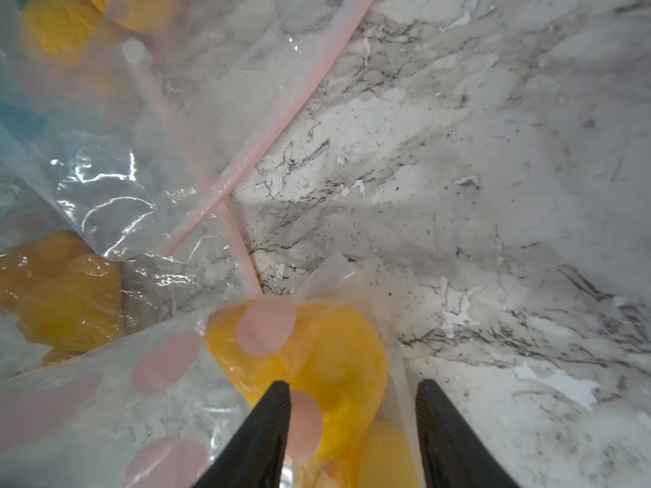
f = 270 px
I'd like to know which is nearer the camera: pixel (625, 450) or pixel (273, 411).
pixel (273, 411)
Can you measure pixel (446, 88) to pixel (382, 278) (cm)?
10.4
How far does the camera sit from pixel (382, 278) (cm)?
16.1
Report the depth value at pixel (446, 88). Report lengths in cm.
14.2
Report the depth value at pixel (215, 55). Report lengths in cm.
21.9
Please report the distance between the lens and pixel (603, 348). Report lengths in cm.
11.4
